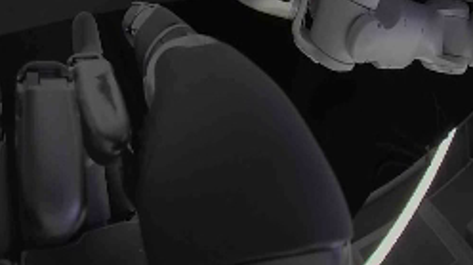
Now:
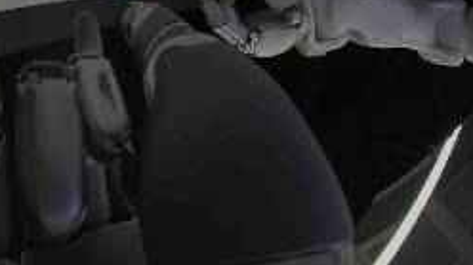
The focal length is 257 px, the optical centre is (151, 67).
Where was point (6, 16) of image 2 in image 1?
out of view
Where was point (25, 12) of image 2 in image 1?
out of view
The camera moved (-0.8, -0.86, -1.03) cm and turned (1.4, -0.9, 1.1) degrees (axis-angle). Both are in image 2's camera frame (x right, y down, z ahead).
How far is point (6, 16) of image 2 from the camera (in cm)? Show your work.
In image 1: out of view, so can't triangulate
Depth ≈ 26.6 cm
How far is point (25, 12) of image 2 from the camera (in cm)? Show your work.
In image 1: out of view, so can't triangulate
Depth ≈ 28.5 cm
